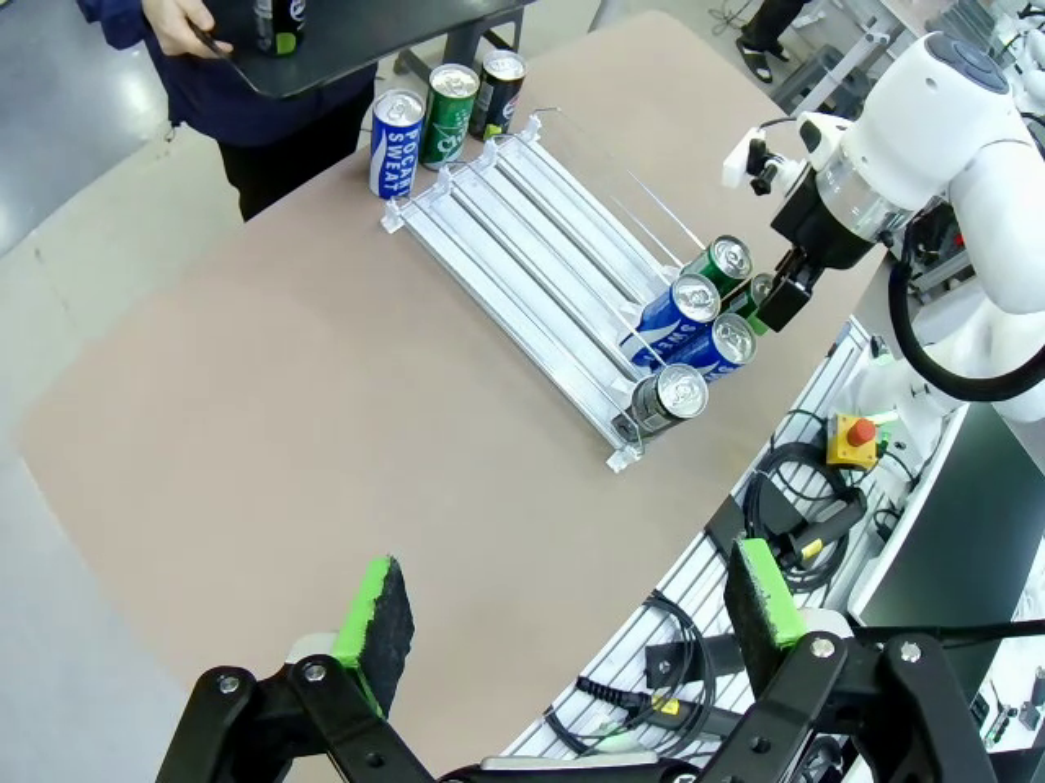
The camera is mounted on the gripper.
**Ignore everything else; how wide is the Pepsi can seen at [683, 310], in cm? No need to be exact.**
5 centimetres.

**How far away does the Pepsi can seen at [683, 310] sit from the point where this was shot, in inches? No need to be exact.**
21 inches.

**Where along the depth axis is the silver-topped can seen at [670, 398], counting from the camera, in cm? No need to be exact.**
52 centimetres.

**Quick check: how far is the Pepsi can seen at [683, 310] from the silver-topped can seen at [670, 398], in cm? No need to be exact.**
8 centimetres.

